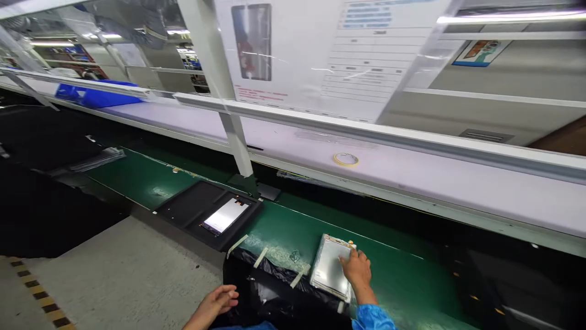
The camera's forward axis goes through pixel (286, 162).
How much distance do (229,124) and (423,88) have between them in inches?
34.59

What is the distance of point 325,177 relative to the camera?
488 mm

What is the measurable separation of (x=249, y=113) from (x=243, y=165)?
1.051 feet

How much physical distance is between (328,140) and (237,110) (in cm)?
44.1

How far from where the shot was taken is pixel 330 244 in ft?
2.134

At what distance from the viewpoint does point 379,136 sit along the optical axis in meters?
0.234

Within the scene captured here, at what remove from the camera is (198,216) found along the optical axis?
701mm

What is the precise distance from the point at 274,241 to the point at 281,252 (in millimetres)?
66

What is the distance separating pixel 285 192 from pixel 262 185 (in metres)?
0.178

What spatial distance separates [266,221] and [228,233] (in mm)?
214

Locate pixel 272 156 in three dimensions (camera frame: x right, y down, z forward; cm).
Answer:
(-5.3, -3.0, 55.0)

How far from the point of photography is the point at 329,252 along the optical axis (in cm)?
63.1

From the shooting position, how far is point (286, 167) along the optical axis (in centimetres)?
53.4

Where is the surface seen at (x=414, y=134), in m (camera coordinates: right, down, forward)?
(0.199, -0.057, 0.220)

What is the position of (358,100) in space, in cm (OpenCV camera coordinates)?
(11.6, -13.2, 23.0)

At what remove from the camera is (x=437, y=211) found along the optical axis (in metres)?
0.394

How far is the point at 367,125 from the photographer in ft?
0.783

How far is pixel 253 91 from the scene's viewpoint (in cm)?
29.5
